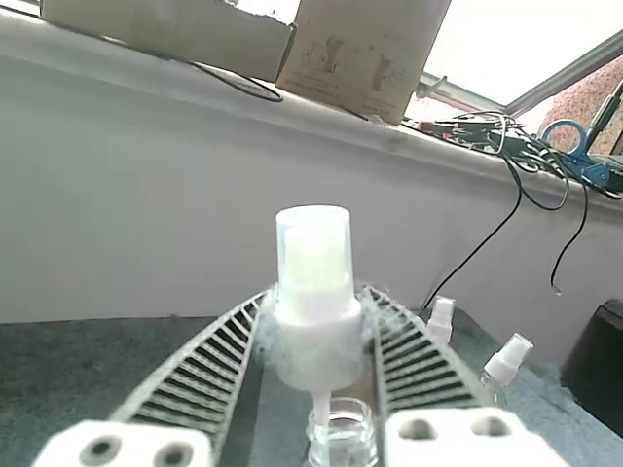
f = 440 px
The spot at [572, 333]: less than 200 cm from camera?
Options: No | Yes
Yes
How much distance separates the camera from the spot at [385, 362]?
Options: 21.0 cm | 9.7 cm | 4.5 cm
9.7 cm
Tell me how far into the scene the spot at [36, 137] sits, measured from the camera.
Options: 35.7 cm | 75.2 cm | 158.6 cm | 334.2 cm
35.7 cm
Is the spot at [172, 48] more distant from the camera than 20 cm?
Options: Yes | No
Yes
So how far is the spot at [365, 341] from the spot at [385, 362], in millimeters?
9 mm
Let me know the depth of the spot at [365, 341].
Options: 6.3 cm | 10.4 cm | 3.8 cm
10.4 cm
